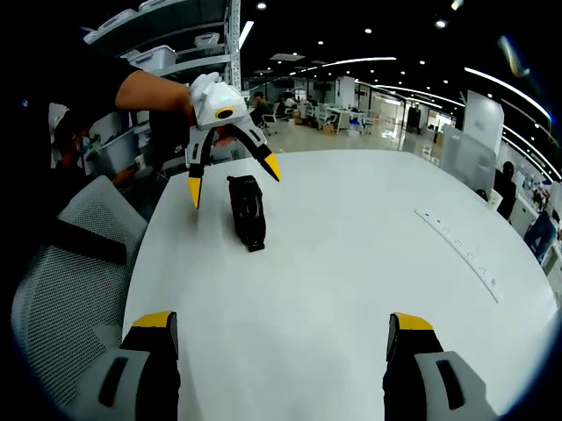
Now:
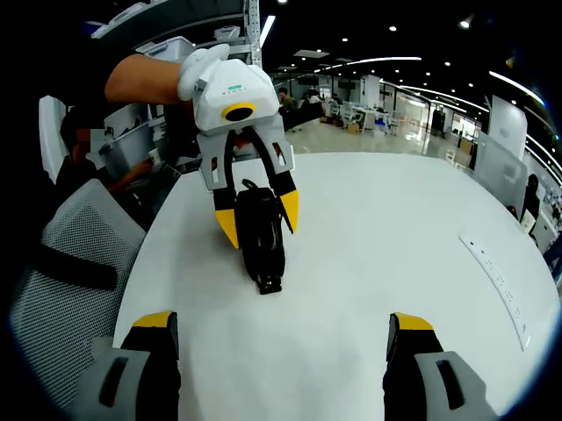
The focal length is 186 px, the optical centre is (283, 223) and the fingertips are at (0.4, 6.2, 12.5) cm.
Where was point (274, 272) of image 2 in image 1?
[259, 238]
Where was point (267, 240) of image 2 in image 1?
[252, 209]
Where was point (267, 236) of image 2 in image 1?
[252, 206]
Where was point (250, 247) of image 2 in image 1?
[240, 216]
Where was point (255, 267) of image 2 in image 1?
[246, 234]
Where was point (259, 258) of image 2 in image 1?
[247, 224]
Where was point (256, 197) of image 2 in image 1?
[241, 181]
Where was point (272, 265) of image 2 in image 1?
[257, 230]
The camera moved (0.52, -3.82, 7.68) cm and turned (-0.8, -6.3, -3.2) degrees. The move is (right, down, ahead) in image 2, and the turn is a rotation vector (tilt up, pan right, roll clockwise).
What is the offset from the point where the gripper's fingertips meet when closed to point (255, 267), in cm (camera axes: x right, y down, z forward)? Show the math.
Match in image 1: (246, 234)
Lens distortion: small
With the camera's turn undone = (246, 234) rotated by (0.8, 6.3, 3.2) degrees = (266, 230)
Parallax in y = 230 - 267 = -37 px
Pixels from centre = 230 - 223 = 7 px
Depth = (focal length * move down - pixels from centre * move ahead) / parallax = (186 * (-3.82) - 7 * 7.68) / (-37) = (-710.52 - 53.76) / (-37) = -764.28 / (-37) = 20.7 cm
Right of the camera = (x - centre x) * depth / focal length = (255 - 283) * 20.7 / 186 = -3.1 cm
Down from the camera = (y - centre y) * depth / focal length = (267 - 223) * 20.7 / 186 = 4.9 cm
Offset = (right, down, depth) - fingertips = (-3.1, 4.9, 20.7) - (0.4, 6.2, 12.5) = (-3.5, -1.3, 8.2) cm
Between the fingers? no
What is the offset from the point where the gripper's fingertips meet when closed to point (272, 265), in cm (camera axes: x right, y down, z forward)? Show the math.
Match in image 1: (257, 230)
Lens distortion: small
With the camera's turn undone = (257, 230) rotated by (0.8, 6.3, 3.2) degrees = (277, 226)
Parallax in y = 226 - 265 = -39 px
Pixels from centre = 226 - 223 = 3 px
Depth = (focal length * move down - pixels from centre * move ahead) / parallax = (186 * (-3.82) - 3 * 7.68) / (-39) = (-710.52 - 23.04) / (-39) = -733.56 / (-39) = 18.8 cm
Right of the camera = (x - centre x) * depth / focal length = (272 - 283) * 18.8 / 186 = -1.1 cm
Down from the camera = (y - centre y) * depth / focal length = (265 - 223) * 18.8 / 186 = 4.2 cm
Offset = (right, down, depth) - fingertips = (-1.1, 4.2, 18.8) - (0.4, 6.2, 12.5) = (-1.5, -2.0, 6.3) cm
Between the fingers? no
